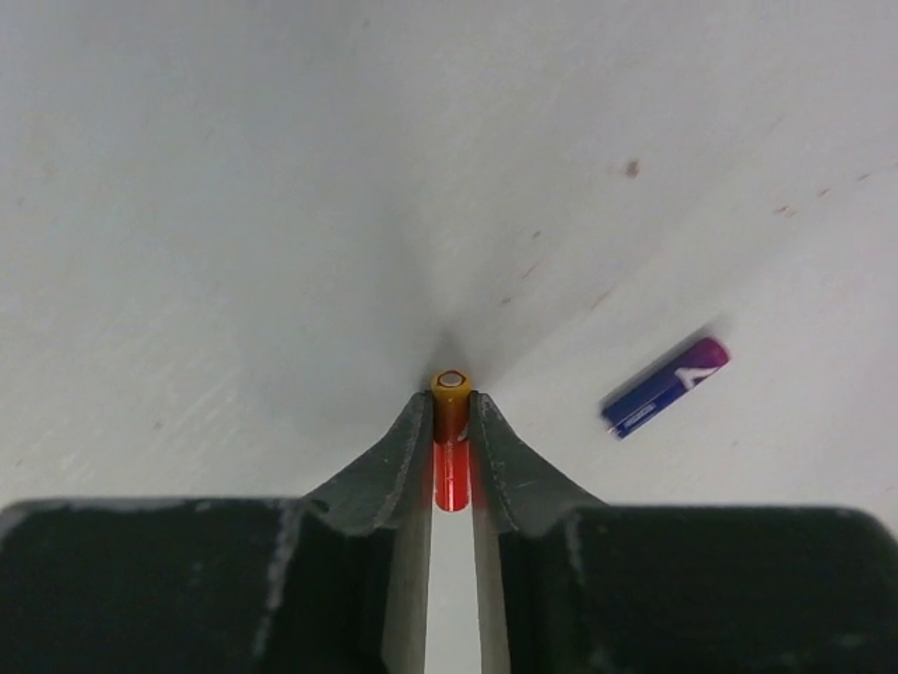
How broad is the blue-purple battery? Something like 1.1 cm.
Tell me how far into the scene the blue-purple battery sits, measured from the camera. Close to 17.1 cm.
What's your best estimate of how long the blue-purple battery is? About 4.3 cm.
